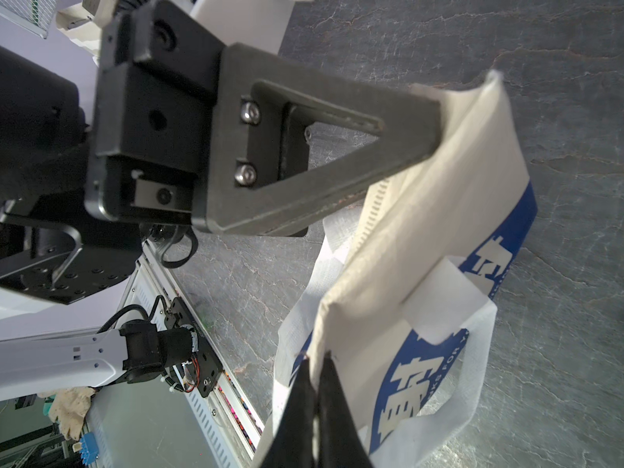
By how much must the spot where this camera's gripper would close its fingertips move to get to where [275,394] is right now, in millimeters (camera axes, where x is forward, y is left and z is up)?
(45, 20, -31)

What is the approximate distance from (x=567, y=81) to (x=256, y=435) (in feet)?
1.92

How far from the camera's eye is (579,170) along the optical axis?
0.798ft

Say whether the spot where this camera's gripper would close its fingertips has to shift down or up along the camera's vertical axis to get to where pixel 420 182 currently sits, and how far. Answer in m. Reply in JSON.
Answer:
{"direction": "up", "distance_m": 0.063}

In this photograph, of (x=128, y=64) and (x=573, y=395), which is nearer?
(x=128, y=64)

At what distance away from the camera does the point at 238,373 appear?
462mm

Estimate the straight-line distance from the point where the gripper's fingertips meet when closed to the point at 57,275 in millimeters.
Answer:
144

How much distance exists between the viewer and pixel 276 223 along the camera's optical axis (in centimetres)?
9.2

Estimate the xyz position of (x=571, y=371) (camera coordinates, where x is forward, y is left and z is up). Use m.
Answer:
(0.235, -0.232, -0.114)

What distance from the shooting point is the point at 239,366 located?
46.3 cm

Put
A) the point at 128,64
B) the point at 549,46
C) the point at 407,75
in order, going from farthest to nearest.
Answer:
the point at 407,75 → the point at 549,46 → the point at 128,64

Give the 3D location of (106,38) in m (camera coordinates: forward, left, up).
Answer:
(0.081, 0.065, 0.058)

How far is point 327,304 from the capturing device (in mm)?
80

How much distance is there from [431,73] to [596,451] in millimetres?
386

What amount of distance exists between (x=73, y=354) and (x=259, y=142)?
48.8 cm

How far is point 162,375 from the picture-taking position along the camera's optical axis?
1.881 feet

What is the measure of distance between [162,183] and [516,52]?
37.4cm

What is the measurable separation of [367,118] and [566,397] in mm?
312

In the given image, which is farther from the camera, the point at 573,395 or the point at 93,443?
the point at 93,443

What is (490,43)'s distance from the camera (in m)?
0.29

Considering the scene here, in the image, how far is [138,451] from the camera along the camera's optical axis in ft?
2.00

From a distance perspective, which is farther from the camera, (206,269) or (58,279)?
(206,269)

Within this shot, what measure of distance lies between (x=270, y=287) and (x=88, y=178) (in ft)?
1.22

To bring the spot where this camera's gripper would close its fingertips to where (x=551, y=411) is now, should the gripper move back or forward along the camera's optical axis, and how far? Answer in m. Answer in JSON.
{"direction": "forward", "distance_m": 0.144}

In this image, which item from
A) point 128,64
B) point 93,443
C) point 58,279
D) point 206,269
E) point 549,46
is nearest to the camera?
point 128,64

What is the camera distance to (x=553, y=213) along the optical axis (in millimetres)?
251

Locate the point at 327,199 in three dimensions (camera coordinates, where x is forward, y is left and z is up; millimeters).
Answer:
(85, -5, 11)
